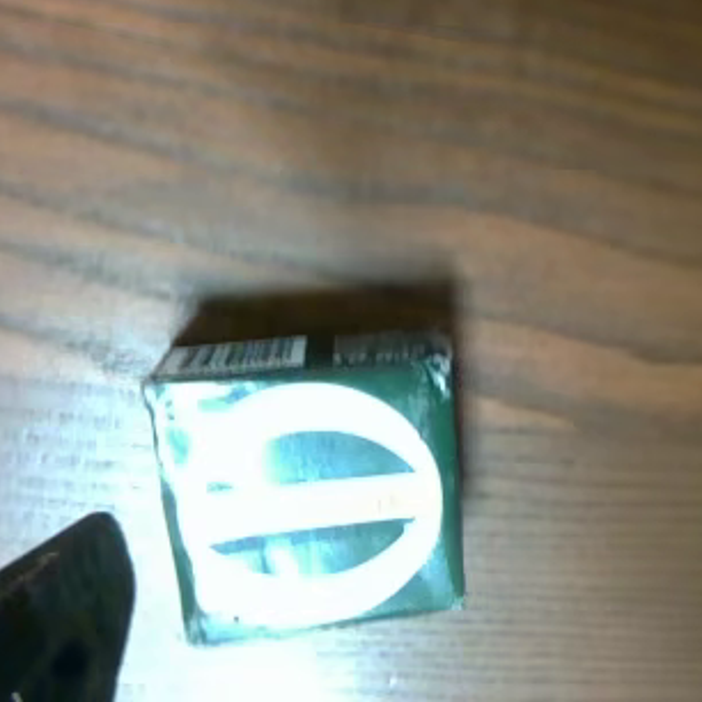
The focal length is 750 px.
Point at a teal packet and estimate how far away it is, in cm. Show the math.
Location: (303, 423)
Opposite edges: (163, 498), (458, 472)
Span in pixels = √((458 − 163)² + (498 − 472)²) = 296 px
Actual span ≈ 6.0 cm
Distance = focal length × actual span / span in pixels = 750 × 6.0 / 296 = 15.2 cm
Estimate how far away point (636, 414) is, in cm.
19.2
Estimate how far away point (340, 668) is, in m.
0.198
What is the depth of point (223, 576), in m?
0.152
